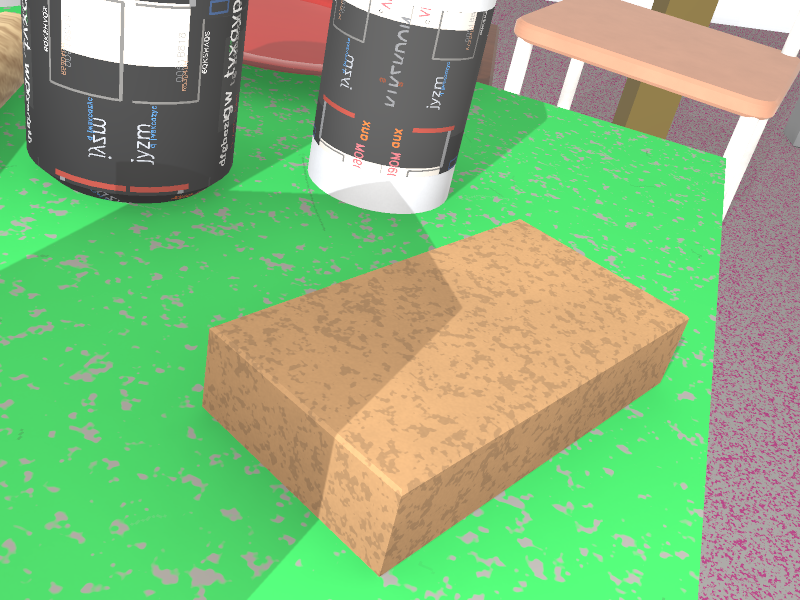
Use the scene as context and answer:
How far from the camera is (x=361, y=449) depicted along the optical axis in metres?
0.172

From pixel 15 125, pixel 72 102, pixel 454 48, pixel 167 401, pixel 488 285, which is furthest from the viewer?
pixel 15 125

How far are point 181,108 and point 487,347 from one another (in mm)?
127

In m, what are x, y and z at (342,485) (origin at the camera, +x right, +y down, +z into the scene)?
(-0.012, 0.038, 0.177)

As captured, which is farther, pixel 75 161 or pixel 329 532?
pixel 75 161

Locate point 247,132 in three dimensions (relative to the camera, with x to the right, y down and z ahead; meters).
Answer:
(-0.062, -0.068, 0.350)

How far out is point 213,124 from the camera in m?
0.281

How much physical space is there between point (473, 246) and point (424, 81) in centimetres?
6.9

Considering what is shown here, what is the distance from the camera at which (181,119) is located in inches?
10.62

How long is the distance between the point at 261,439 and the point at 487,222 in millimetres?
157

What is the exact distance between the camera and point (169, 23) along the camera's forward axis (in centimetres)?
25.1

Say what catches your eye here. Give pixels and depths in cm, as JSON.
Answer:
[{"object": "box", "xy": [434, 381], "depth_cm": 19.5}]

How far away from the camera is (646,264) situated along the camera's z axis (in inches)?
12.64

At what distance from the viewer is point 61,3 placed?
0.809ft

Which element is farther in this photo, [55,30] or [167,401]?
[55,30]

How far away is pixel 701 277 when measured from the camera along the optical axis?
32.1cm

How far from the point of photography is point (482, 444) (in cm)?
18.1

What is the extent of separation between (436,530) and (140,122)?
156mm
